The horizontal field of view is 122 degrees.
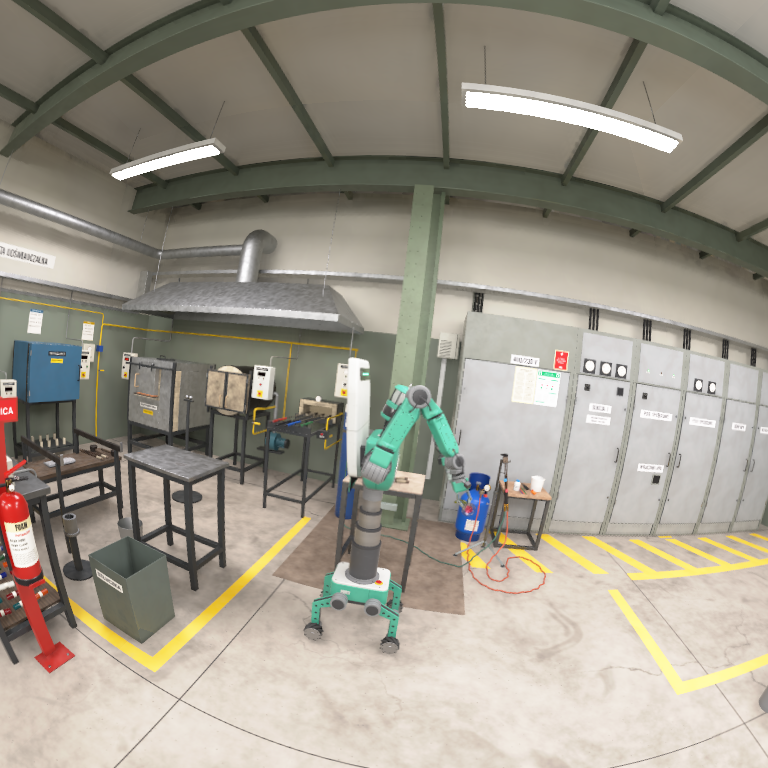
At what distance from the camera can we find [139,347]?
4953 mm

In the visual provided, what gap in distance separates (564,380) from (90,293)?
19.429ft

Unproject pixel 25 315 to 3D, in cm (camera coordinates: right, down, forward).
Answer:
(-432.5, -82.6, 276.5)

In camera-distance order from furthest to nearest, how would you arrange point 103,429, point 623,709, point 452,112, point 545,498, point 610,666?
point 103,429 → point 545,498 → point 452,112 → point 610,666 → point 623,709

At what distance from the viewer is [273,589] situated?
2.106 m

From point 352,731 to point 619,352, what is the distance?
12.993 ft

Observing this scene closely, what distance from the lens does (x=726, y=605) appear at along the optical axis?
1.629 meters

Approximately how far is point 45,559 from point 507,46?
4.780 m

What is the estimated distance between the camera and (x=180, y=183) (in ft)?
12.954

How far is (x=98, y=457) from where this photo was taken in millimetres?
2397

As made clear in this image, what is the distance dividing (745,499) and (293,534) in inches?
225.34

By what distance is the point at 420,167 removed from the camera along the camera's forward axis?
3.416 meters

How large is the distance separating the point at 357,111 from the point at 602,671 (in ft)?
15.199

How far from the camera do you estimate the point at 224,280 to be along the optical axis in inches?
188.71

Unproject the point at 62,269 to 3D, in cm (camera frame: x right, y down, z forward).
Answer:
(-416.7, -148.4, 320.0)

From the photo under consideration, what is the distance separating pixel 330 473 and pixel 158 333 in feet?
11.846

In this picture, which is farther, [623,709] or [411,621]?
[411,621]

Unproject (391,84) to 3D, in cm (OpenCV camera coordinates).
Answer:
(6.1, -244.1, 223.7)

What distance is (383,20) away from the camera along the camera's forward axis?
1532mm

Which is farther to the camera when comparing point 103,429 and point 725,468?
point 103,429

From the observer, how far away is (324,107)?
260.5 centimetres

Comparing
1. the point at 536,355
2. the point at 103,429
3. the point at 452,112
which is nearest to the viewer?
the point at 452,112

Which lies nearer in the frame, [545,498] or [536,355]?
[545,498]
